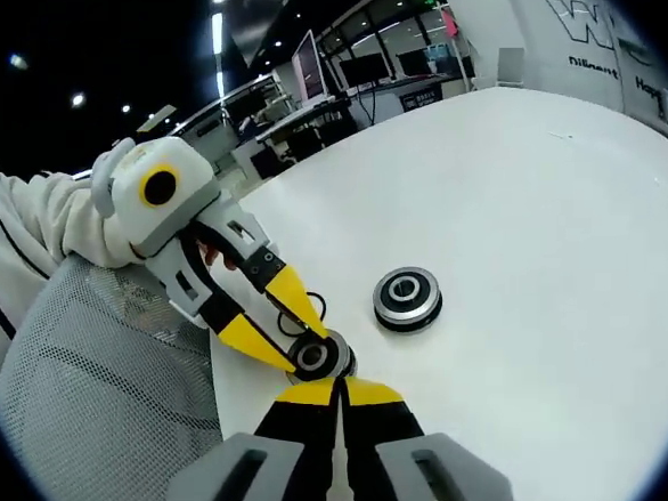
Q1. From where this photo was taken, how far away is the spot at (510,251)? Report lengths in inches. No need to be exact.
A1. 6

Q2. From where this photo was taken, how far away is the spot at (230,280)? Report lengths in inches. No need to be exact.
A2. 11

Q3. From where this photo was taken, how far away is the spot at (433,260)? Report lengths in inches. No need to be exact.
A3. 7

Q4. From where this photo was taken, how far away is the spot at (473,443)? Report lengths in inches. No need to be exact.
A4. 3

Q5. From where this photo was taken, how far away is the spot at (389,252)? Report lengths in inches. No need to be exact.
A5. 8

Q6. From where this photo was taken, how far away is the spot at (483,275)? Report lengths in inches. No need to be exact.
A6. 6

